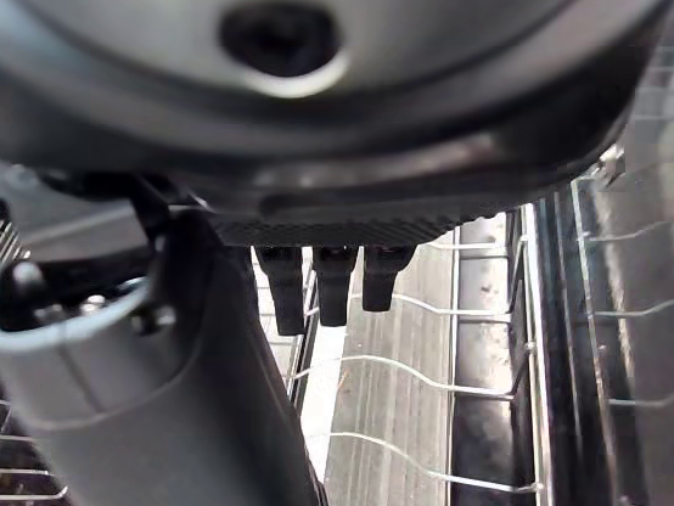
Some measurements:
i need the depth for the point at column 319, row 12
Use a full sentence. The distance from the camera to the point at column 319, row 12 is 1.6 inches.
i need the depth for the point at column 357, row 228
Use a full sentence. The distance from the camera to the point at column 357, row 228 is 3.5 inches.
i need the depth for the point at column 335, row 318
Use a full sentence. The distance from the camera to the point at column 335, row 318 is 6.2 inches.
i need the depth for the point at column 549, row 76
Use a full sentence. The distance from the camera to the point at column 549, row 76 is 1.9 inches.
